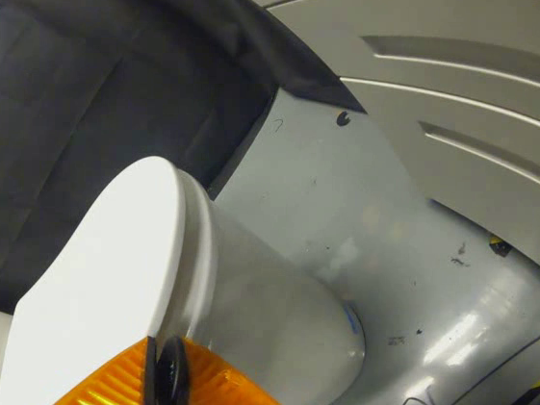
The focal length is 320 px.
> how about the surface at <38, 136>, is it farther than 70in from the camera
No.
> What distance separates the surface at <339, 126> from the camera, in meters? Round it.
About 0.81m.
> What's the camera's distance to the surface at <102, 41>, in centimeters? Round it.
About 83cm.
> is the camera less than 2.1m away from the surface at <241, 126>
Yes.
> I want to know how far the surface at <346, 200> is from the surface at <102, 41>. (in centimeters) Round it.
About 95cm.
